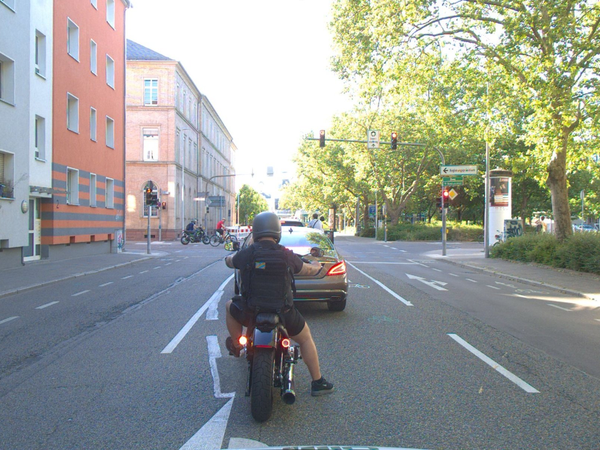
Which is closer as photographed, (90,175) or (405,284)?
(405,284)

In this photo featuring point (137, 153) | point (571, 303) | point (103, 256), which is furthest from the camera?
point (137, 153)

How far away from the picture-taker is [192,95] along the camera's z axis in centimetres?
5696

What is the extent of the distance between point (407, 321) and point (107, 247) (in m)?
22.1

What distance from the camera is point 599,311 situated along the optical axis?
11.4 metres

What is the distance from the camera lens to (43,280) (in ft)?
52.3

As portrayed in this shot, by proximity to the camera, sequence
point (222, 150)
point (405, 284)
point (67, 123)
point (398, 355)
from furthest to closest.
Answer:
point (222, 150) → point (67, 123) → point (405, 284) → point (398, 355)

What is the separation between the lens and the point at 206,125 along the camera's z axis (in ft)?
211

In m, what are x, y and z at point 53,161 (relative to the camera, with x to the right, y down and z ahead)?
(-8.89, -2.19, 21.79)

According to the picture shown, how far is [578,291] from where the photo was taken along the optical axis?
1442 cm

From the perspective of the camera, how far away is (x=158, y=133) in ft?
158

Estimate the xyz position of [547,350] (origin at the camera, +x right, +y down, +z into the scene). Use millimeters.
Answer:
(3103, 1501, 7616)

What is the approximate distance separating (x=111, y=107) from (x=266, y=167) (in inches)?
942

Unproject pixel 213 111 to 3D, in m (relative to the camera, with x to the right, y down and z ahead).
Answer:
(-9.69, -12.12, 67.99)

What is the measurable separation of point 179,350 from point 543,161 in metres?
20.4

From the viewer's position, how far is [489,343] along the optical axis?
315 inches

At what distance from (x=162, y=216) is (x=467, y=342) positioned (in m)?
42.2

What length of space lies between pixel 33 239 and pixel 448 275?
1428cm

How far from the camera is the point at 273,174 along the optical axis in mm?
51990

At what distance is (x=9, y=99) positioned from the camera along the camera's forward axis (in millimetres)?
18652

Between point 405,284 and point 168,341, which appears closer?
point 168,341

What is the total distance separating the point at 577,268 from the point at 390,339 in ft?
43.0

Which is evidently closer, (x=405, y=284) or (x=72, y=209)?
(x=405, y=284)
